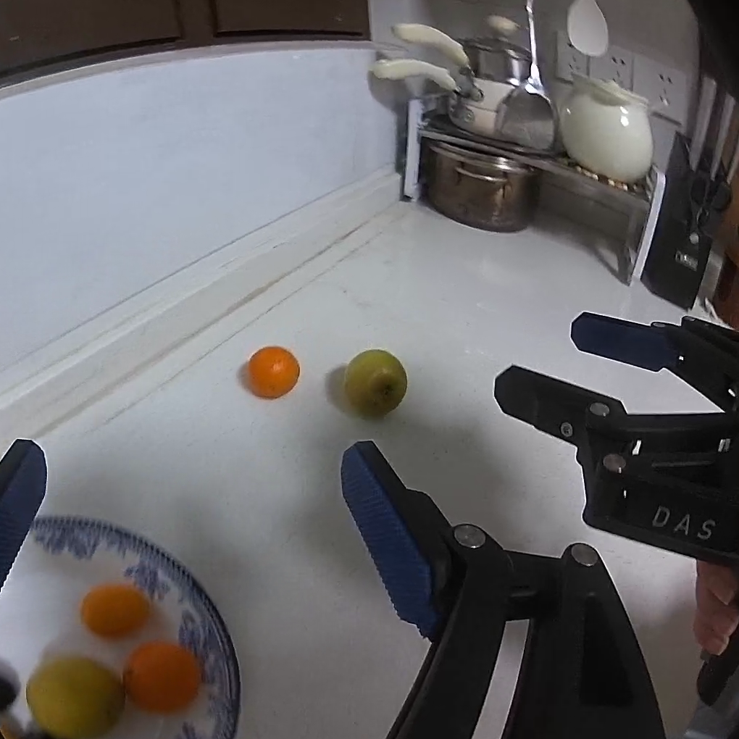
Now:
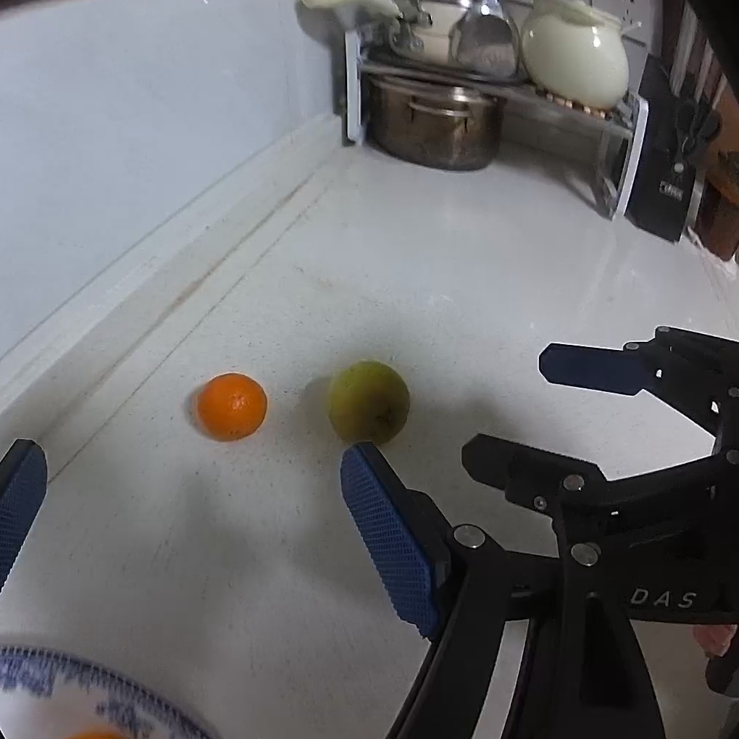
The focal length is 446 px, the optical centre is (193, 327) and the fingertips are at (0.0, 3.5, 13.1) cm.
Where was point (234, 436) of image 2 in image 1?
[272, 393]
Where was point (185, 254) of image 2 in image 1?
[255, 263]
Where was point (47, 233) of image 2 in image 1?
[155, 228]
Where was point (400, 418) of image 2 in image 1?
[397, 395]
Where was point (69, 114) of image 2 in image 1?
[184, 143]
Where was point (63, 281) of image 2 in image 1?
[160, 265]
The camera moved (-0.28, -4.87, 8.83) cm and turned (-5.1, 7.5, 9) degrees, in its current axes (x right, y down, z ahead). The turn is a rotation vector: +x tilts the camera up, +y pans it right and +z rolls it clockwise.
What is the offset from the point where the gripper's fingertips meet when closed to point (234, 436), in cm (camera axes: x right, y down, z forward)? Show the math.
Match in image 1: (272, 393)
Lens distortion: small
With the camera's turn undone = (272, 393) rotated by (5.1, -7.5, -9) degrees = (219, 344)
Parallax in y = 344 - 436 = -92 px
Pixels from centre = 344 - 327 = 17 px
Depth = (focal length * move down - pixels from centre * move ahead) / parallax = (446 * (-4.87) - 17 * 8.83) / (-92) = (-2172.02 - 150.11) / (-92) = -2322.13 / (-92) = 25.2 cm
Right of the camera: about 2.4 cm
Down from the camera: about 6.3 cm
From the fingertips = (right, down, depth) - fingertips = (2.4, 6.3, 25.2) - (0.0, 3.5, 13.1) = (2.4, 2.8, 12.1) cm
Would the fingertips close on that exact spot? no
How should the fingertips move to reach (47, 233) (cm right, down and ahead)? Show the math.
Match in image 1: (155, 228)
Lens distortion: small
With the camera's turn undone = (155, 228) rotated by (5.1, -7.5, -9) degrees = (75, 195)
Parallax in y = 195 - 233 = -38 px
Pixels from centre = 195 - 327 = -132 px
Depth = (focal length * move down - pixels from centre * move ahead) / parallax = (446 * (-4.87) - (-132) * 8.83) / (-38) = (-2172.02 - (-1165.56)) / (-38) = -1006.46 / (-38) = 26.5 cm
Right of the camera: about -9.2 cm
Down from the camera: about -5.8 cm
From the fingertips = (right, down, depth) - fingertips = (-9.2, -5.8, 26.5) - (0.0, 3.5, 13.1) = (-9.2, -9.3, 13.4) cm
Would the fingertips close on that exact spot? no
